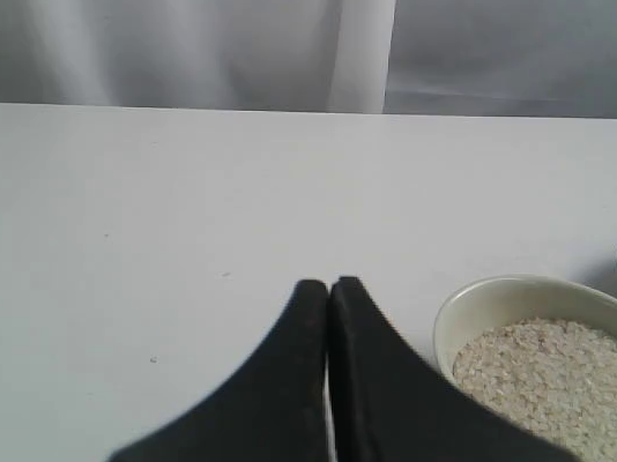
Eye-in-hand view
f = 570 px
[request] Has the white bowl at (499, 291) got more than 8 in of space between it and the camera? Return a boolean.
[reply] True
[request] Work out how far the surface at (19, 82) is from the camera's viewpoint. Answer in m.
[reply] Looking through the camera, the surface at (19, 82) is about 0.69 m away.
